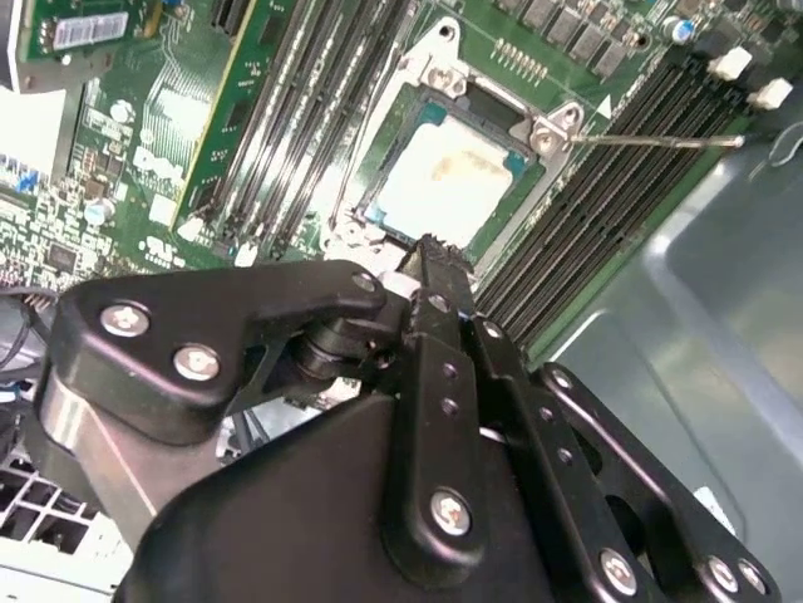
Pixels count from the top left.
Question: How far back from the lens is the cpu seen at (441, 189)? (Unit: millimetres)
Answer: About 195 millimetres

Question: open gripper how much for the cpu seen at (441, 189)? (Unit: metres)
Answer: About 0.043 metres

